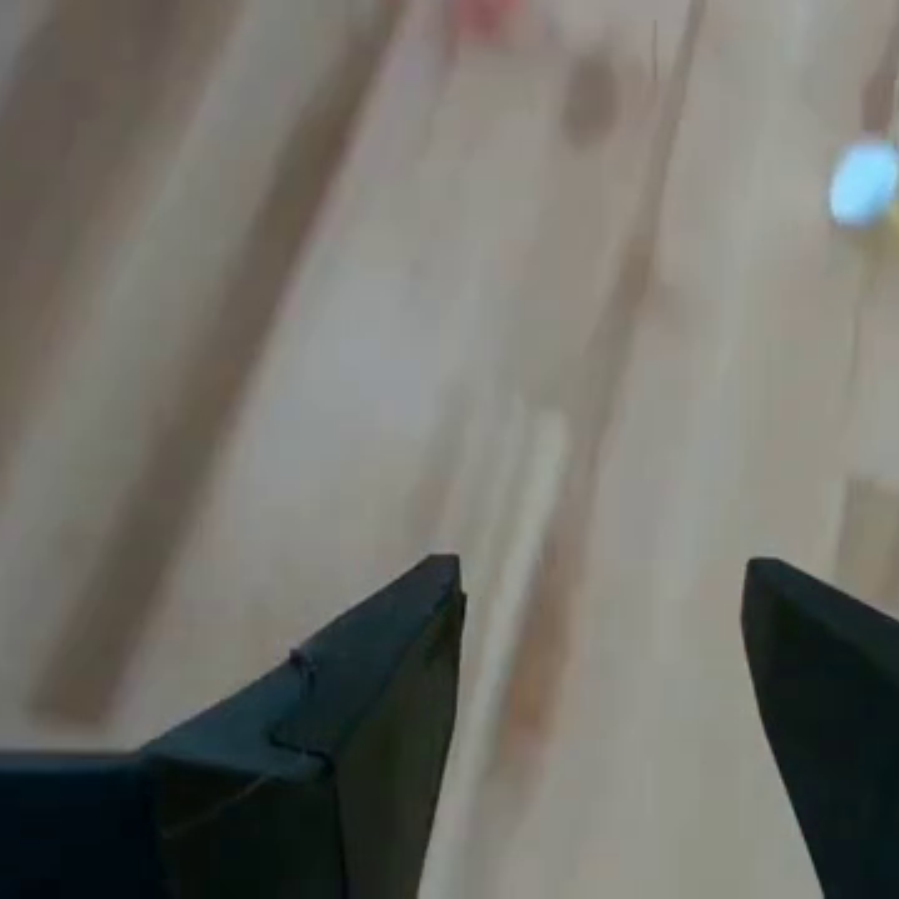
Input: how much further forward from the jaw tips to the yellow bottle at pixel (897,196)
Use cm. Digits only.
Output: 21.3
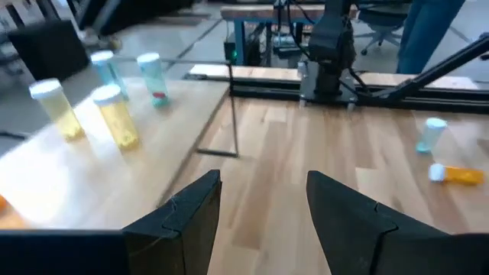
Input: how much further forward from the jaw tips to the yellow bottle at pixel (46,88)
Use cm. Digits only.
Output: 14.9
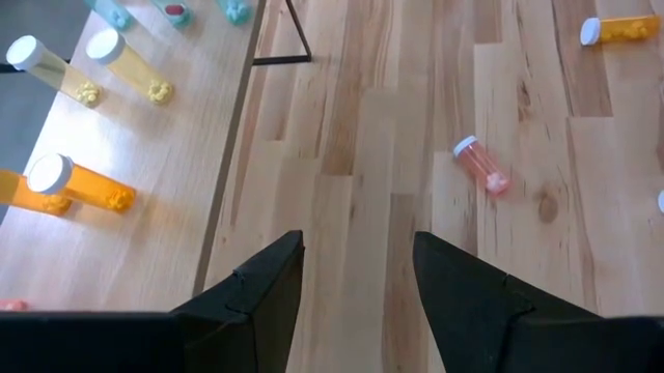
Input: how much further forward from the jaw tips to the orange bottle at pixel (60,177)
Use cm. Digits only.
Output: 9.5
